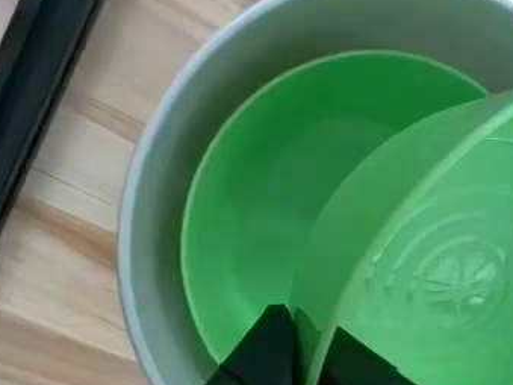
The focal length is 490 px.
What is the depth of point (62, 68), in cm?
17.4
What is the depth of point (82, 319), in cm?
19.5
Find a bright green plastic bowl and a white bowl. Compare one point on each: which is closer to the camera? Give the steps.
Bright green plastic bowl: pixel (332, 108), depth ≈ 17.5 cm
White bowl: pixel (419, 11), depth ≈ 13.9 cm
Compare the depths: 13.9 < 17.5
Answer: white bowl
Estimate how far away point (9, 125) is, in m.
0.170
